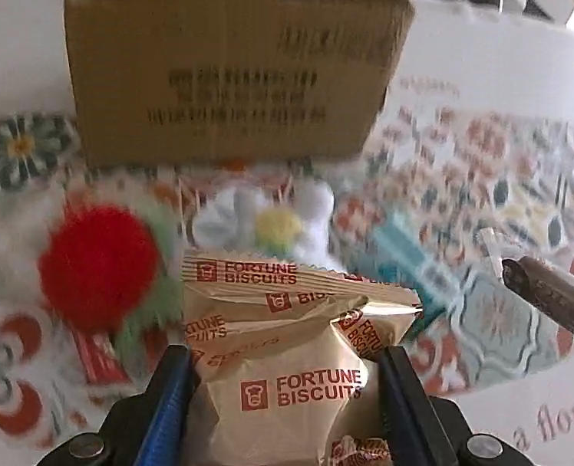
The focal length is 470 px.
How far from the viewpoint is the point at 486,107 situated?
51.1 cm

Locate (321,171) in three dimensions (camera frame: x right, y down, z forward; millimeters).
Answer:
(30, -53, 400)

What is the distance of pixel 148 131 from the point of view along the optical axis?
13.06 inches

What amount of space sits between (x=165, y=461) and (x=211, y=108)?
279mm

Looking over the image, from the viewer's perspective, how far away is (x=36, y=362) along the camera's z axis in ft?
0.866

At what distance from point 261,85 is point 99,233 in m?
0.150

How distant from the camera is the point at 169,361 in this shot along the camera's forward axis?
10.7cm

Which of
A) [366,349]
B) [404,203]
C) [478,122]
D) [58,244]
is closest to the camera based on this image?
[366,349]

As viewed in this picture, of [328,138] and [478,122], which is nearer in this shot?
[328,138]

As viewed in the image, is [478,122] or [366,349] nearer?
[366,349]

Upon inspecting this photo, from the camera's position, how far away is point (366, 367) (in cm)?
10.9

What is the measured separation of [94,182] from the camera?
35.3cm

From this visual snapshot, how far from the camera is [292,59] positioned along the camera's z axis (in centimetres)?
30.3

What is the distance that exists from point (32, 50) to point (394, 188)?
410mm

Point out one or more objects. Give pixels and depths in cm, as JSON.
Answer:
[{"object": "box", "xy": [229, 86], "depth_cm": 31.4}]

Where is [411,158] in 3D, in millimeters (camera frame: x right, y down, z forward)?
(117, -70, 430)

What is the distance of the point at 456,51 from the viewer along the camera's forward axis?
57.6cm

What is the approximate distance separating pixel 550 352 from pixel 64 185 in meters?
0.414
